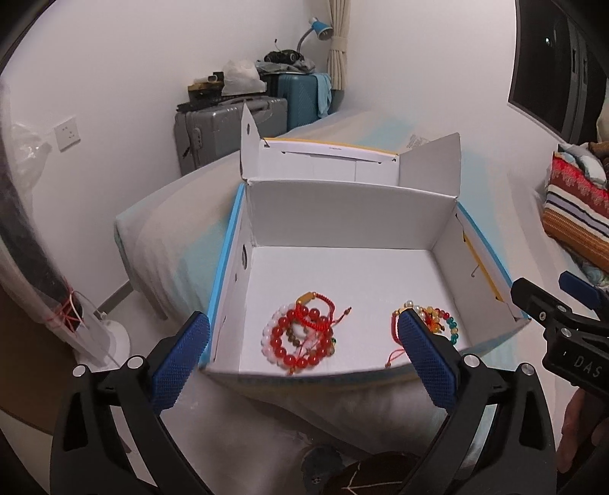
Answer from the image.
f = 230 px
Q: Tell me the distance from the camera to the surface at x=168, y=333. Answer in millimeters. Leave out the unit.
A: 757
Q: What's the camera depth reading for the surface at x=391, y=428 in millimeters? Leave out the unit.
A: 218
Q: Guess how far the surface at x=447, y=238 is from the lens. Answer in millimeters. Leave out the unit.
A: 347
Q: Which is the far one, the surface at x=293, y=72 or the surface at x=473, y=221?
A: surface at x=293, y=72
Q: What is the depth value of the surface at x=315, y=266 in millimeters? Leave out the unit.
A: 352
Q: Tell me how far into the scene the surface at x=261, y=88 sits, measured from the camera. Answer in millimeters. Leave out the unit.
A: 791
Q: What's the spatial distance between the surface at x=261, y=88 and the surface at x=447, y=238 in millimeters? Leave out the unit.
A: 891
